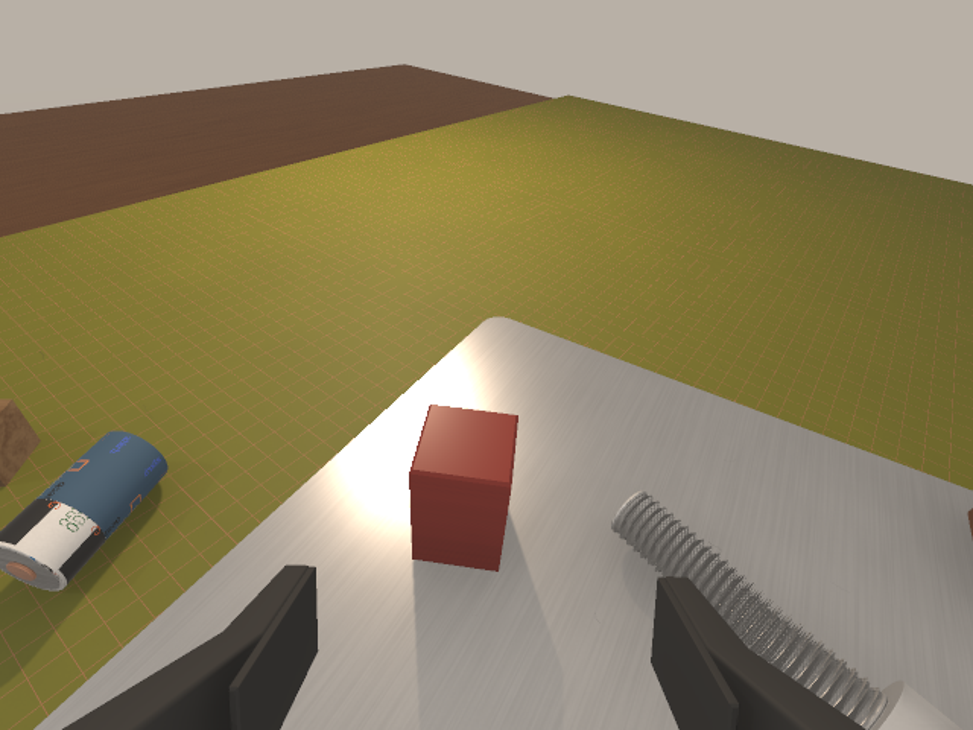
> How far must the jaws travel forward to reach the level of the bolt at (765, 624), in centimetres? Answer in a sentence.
Measured along the approach axis, the fingertips are short of the bolt at (765, 624) by 5.6 cm.
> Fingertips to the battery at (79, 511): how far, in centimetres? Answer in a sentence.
Measured from the fingertips, the battery at (79, 511) is 15.4 cm away.
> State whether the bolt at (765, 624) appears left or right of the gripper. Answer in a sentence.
Relative to my fingers, the bolt at (765, 624) is on my right.
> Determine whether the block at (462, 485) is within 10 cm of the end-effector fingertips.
yes
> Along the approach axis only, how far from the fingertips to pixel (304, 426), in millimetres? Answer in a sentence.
The forward offset of pixel (304, 426) from the gripper's fingertips along the approach axis is 141 mm.
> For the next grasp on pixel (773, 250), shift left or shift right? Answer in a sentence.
With the gripper as reference, pixel (773, 250) sits to the right.
